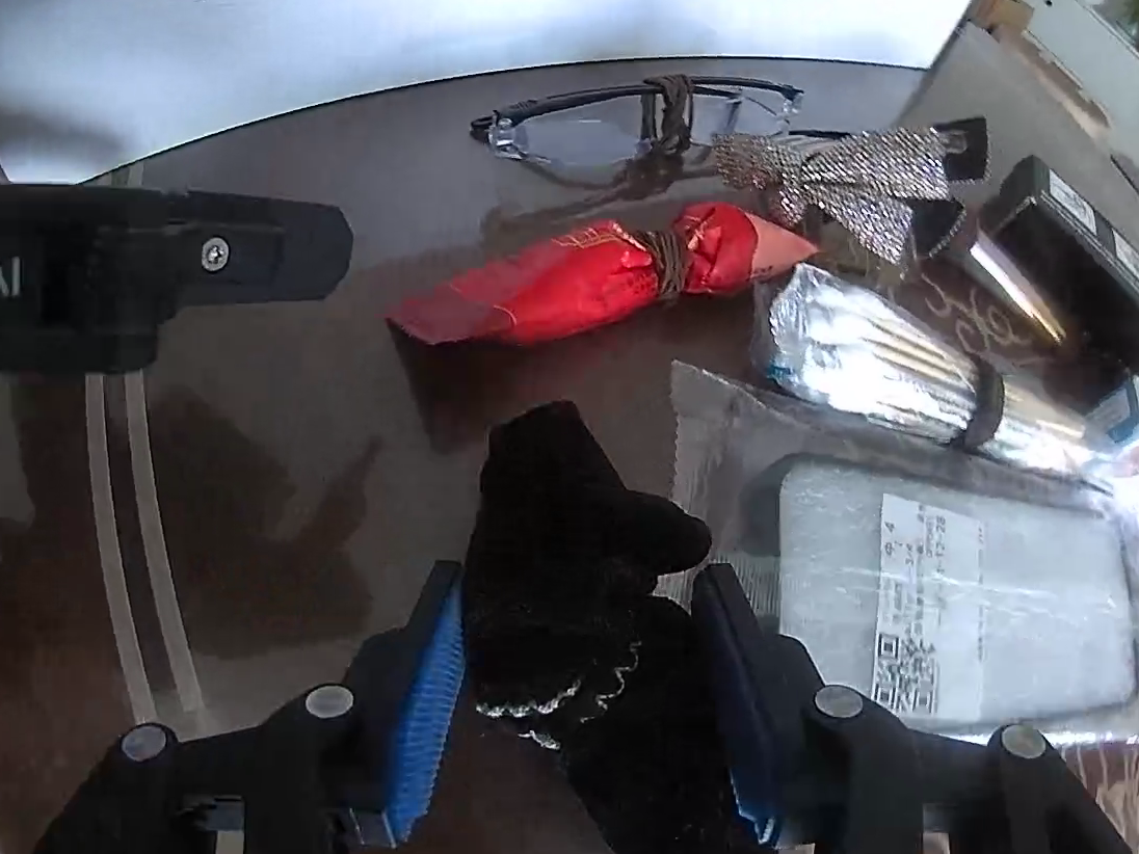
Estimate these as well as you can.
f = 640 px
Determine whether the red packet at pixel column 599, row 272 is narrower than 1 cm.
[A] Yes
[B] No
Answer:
B
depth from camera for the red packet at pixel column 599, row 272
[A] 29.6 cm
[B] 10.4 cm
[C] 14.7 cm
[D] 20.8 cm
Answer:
C
